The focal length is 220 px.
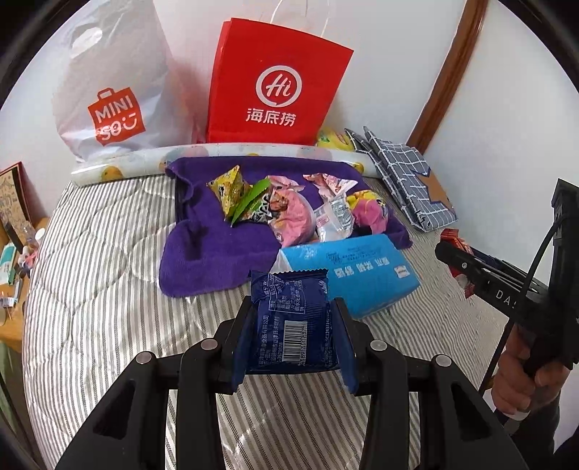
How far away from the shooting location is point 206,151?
1.040 feet

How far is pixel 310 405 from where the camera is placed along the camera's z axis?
17.0 cm

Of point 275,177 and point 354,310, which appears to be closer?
point 354,310

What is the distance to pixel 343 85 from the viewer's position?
1.506ft

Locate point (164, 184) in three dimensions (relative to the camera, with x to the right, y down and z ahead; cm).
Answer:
(-20.7, -9.9, 30.4)

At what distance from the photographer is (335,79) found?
0.329 meters

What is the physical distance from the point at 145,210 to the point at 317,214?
0.807 feet

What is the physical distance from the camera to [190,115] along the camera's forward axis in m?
0.327

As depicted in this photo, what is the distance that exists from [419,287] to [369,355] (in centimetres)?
30.5

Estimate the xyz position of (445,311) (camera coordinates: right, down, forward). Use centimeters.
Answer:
(25.0, 10.7, 29.6)

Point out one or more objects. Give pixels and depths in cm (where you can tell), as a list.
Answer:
- rolled fruit-print sheet (127, 163): 26.1 cm
- blue tissue pack (358, 271): 21.5 cm
- purple towel (203, 253)
- red paper bag (275, 87): 32.1 cm
- dark blue snack packet (293, 322): 9.8 cm
- white plastic bag (109, 83)

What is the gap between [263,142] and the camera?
1.228 feet

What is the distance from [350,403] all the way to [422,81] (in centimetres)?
84.0

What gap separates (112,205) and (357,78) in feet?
2.014

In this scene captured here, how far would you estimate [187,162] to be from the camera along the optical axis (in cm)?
30.0

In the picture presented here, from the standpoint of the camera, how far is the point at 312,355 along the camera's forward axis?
0.091 meters

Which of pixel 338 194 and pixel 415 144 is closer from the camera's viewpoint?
pixel 338 194

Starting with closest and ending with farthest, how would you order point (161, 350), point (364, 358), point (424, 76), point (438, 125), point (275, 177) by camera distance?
point (364, 358) → point (161, 350) → point (275, 177) → point (424, 76) → point (438, 125)
